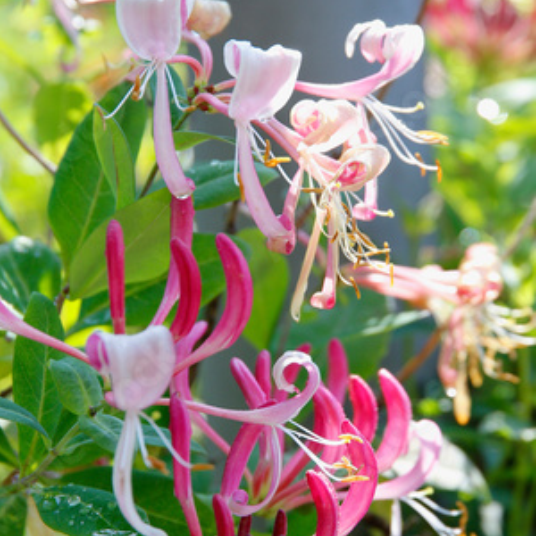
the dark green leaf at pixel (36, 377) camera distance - 9.0 in
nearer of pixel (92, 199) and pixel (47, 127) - pixel (92, 199)
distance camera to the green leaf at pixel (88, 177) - 9.8 in
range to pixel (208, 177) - 9.4 in
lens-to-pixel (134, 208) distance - 8.9 in
